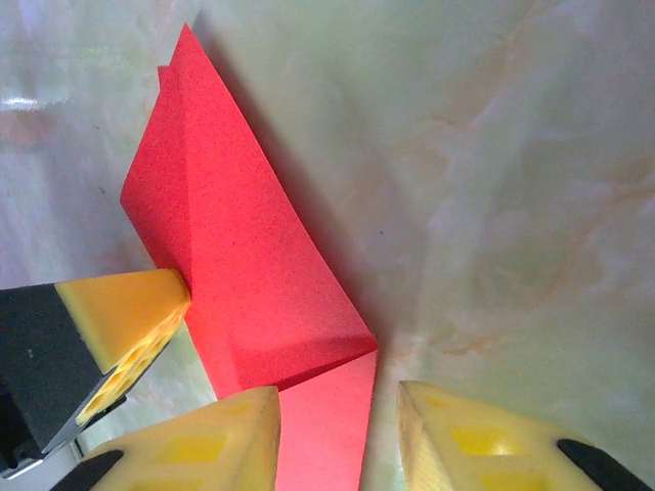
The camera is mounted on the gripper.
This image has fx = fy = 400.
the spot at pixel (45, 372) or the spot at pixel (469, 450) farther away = spot at pixel (45, 372)
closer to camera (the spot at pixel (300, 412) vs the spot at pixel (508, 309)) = spot at pixel (508, 309)
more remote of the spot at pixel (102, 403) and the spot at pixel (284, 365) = spot at pixel (102, 403)
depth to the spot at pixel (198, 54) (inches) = 4.4
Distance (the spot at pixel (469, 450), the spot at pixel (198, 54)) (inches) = 4.7
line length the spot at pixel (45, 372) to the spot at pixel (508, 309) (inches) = 5.7
